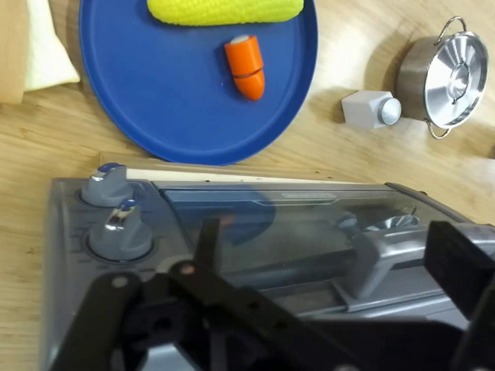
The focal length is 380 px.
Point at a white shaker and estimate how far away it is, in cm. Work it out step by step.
Position in the image: (372, 108)
Opposite edges: (343, 109), (400, 109)
Apparent span = 400 − 343 = 57 px
Physical span ≈ 7.0 cm
Depth = focal length × physical span ÷ apparent span = 380 × 7.0 ÷ 57 = 46.7 cm
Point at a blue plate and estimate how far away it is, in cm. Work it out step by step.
Position in the image: (175, 103)
Opposite edges: (91, 82), (310, 82)
Apparent span = 310 − 91 = 219 px
Physical span ≈ 23.2 cm
Depth = focal length × physical span ÷ apparent span = 380 × 23.2 ÷ 219 = 40.3 cm
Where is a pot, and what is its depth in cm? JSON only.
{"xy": [443, 72], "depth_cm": 47.5}
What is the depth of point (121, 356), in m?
0.082
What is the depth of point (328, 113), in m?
0.476
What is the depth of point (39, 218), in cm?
35.8
